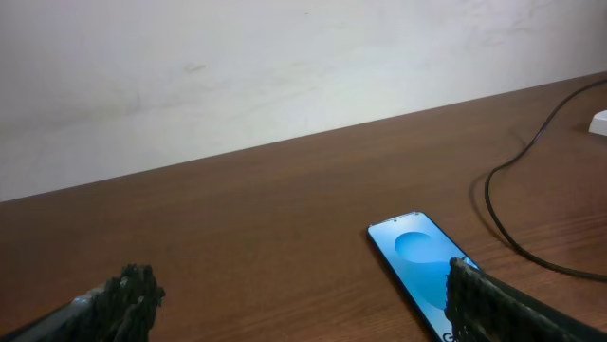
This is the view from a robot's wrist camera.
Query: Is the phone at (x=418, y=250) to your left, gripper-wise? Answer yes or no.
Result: no
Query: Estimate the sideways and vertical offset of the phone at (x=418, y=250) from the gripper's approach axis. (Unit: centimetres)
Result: 12.0 to the right, then 14.2 down
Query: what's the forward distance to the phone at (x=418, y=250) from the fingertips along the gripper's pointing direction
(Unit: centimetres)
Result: 18.1
